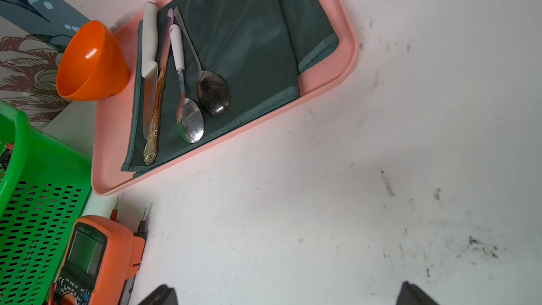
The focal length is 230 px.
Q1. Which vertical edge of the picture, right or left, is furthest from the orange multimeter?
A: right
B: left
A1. A

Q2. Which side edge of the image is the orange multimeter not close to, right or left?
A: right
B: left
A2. A

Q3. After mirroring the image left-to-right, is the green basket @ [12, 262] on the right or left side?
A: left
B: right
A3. B

